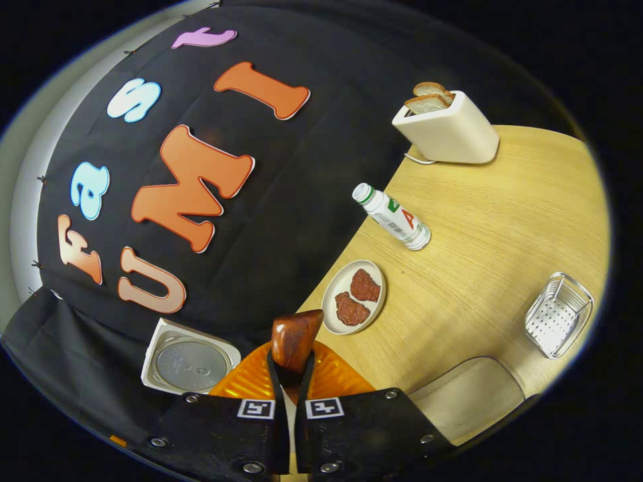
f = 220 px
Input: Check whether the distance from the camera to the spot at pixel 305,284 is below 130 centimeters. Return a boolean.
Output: True
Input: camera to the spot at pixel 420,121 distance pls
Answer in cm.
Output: 33 centimeters.
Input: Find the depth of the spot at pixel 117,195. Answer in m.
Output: 0.45 meters.
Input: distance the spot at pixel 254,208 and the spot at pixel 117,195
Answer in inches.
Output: 19 inches.
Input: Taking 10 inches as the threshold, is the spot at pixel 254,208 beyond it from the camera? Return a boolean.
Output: True
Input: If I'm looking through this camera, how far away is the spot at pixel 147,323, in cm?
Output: 66 centimeters.
